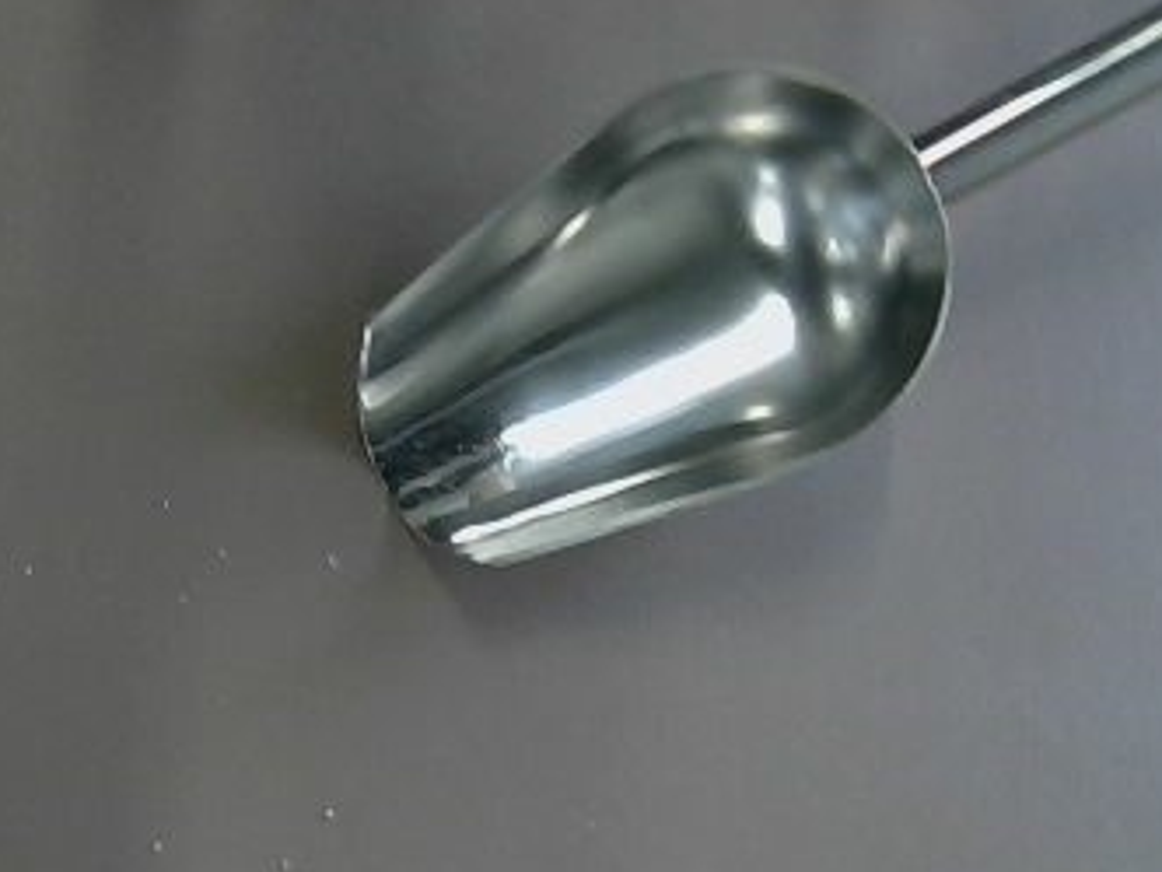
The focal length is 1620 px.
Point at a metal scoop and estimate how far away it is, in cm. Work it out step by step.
Location: (712, 288)
Opposite edges: (700, 78), (920, 360)
Apparent size = sqrt((920 - 700)^2 + (360 - 78)^2) = 358 px
Actual size: about 8.6 cm
Distance from the camera = focal length * actual size / apparent size = 1620 * 8.6 / 358 = 38.9 cm
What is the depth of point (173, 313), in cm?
41.4
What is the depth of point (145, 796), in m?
0.398
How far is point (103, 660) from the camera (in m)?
0.402
